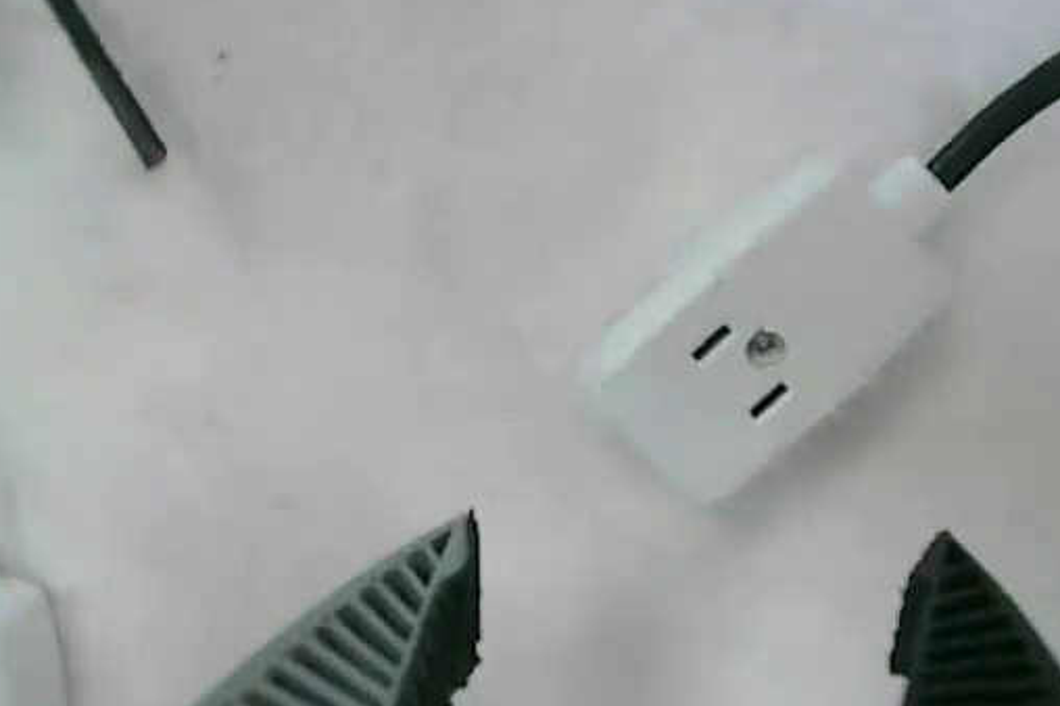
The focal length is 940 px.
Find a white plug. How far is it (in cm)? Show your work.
Pixel: (787, 312)
Edge pixels: (633, 446), (934, 182)
Size in pixels = √((934 - 633)² + (446 - 182)²) = 400 px
Actual size ≈ 5.8 cm
Depth = focal length · actual size / size in pixels = 940 · 5.8 / 400 = 13.6 cm
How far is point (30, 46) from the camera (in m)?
0.159
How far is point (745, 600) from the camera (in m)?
0.169
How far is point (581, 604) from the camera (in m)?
0.174
